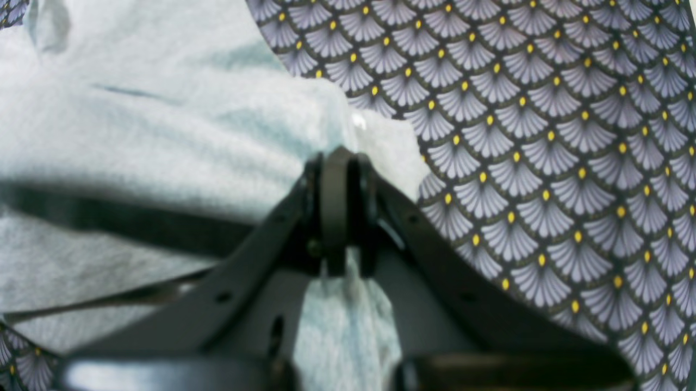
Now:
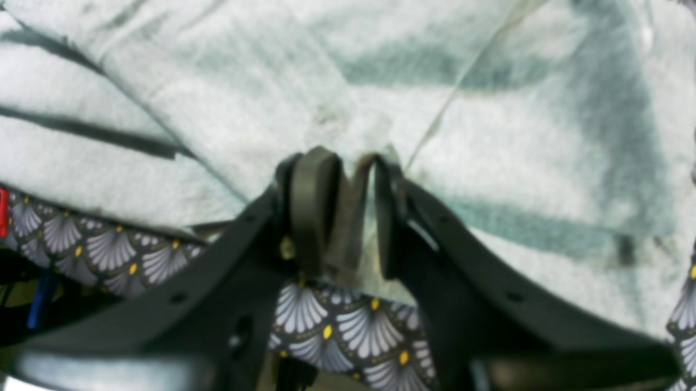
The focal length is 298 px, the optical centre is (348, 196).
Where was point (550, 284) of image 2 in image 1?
[304, 357]
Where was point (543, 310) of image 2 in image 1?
on the gripper
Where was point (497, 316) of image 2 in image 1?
on the gripper
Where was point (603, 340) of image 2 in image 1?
on the gripper
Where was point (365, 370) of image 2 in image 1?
out of view
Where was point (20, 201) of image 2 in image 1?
out of view
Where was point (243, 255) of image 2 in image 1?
on the gripper
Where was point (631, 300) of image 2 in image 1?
[361, 367]
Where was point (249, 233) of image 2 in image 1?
on the gripper
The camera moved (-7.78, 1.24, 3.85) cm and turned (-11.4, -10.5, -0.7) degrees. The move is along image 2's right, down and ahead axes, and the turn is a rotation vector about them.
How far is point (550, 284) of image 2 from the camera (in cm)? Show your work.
In image 1: (304, 357)
Lens distortion: small
Without the rotation = (304, 357) rotated by (11.4, 10.5, 0.7) degrees = (359, 286)
Shift in x = 359 - 550 = -191 px
Pixels from centre = 359 - 348 = 11 px
Depth = (focal length × move right - pixels from centre × move ahead) / shift = (298 × (-7.78) - 11 × 3.85) / (-191) = (-2318.44 - 42.35) / (-191) = -2360.79 / (-191) = 12.4 cm
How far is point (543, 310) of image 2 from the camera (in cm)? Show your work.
In image 1: it moves with the camera, so can't triangulate
Depth by eye ≈ 5.3 cm
